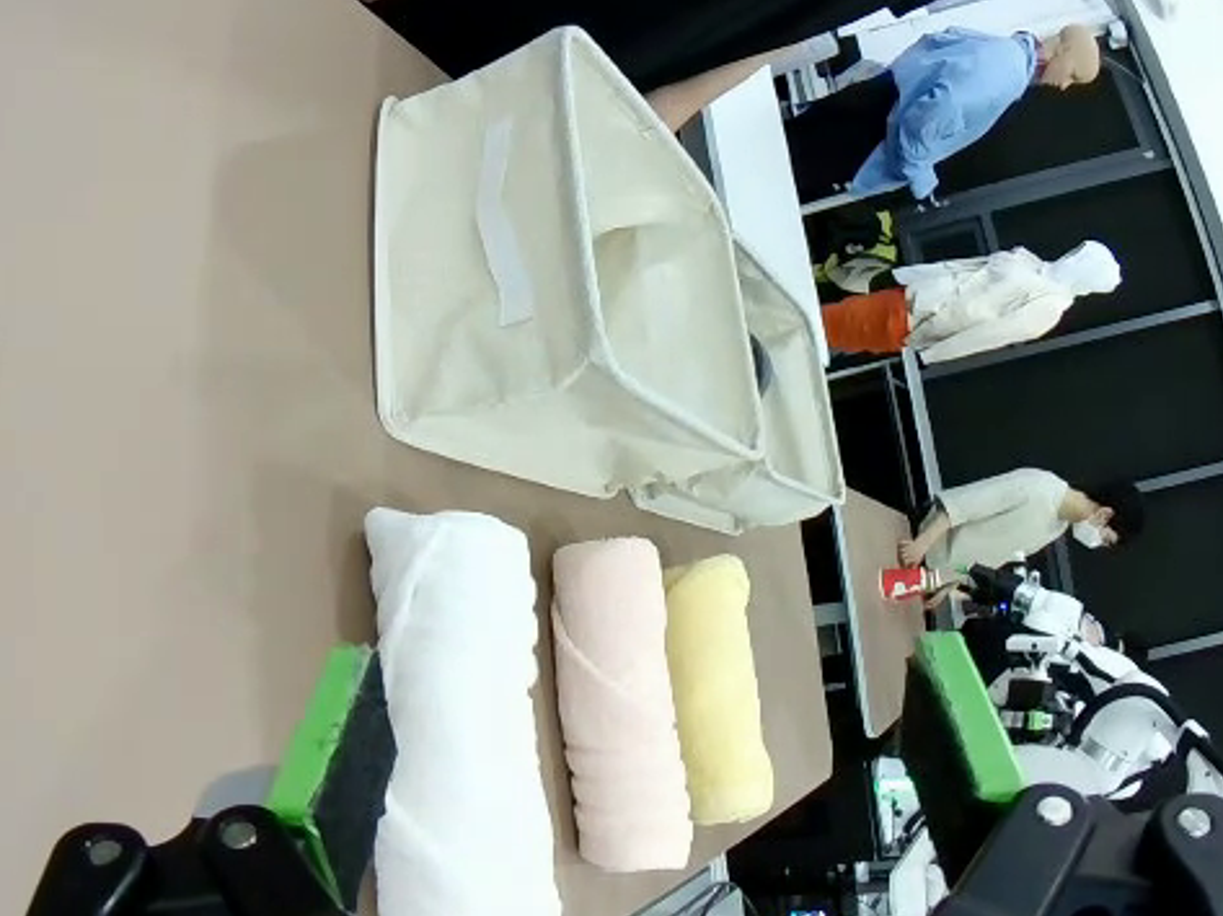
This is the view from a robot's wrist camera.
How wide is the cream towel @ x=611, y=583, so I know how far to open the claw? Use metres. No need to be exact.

0.07 metres

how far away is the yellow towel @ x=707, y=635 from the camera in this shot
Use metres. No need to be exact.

0.71 metres

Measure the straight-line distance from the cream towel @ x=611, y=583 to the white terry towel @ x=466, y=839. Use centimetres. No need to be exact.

23 centimetres

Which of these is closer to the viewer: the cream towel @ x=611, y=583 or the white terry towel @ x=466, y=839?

the white terry towel

